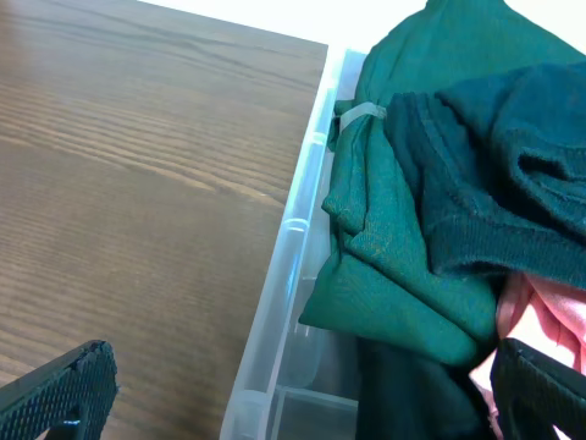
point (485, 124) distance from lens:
153 millimeters.
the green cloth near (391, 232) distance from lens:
151 millimeters.
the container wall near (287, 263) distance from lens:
126 millimeters.
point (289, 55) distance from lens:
528 millimeters.
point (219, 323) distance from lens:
248 millimeters.
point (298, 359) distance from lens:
235 millimeters.
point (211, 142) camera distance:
373 millimeters.
